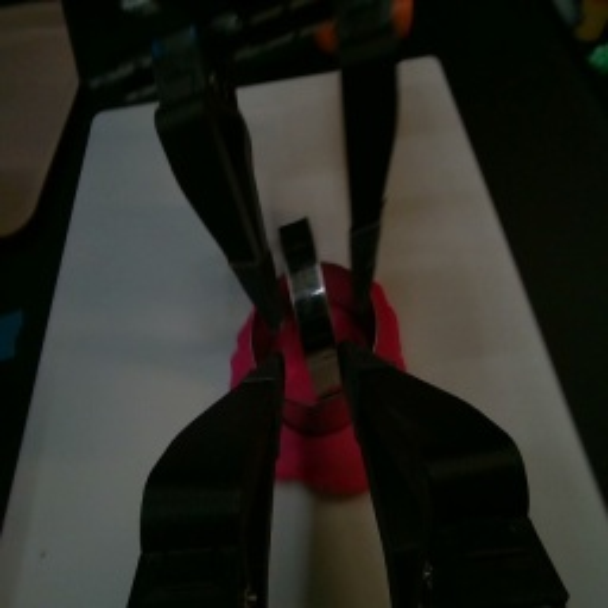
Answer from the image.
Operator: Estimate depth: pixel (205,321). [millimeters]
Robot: 218 mm
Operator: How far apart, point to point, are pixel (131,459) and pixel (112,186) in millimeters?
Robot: 157 mm
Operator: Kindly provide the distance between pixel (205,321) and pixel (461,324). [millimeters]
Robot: 146 mm
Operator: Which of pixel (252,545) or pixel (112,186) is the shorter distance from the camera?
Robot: pixel (252,545)
